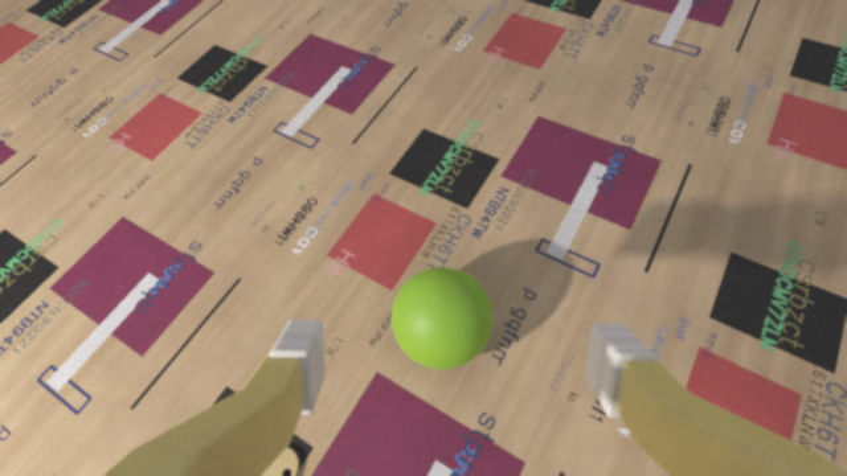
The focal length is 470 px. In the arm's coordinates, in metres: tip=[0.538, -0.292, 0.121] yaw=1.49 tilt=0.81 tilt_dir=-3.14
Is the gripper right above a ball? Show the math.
Ball: pixel (442, 317)
Going straight down, the gripper lands at: (459, 410)
Offset right in the image ≈ -0.004 m
Offset up in the image ≈ 0.027 m
Image right, in the arm's axes = (cos(yaw), sin(yaw)) = (cos(1.49), sin(1.49)) = (0.081, 0.997)
Image up, in the arm's axes = (-sin(yaw), cos(yaw)) = (-0.997, 0.081)
Move = offset right · image right + offset up · image up = -0.004 · (0.081, 0.997) + 0.027 · (-0.997, 0.081) = (-0.027, -0.002) m
New position = tip + move = (0.538, -0.292) + (-0.027, -0.002) = (0.511, -0.294) m
Length of the move = √((-0.027)² + (-0.002)²) = 0.027 m
Lined up (within 0.02 m)? 0.027 ≥ 0.02, so no
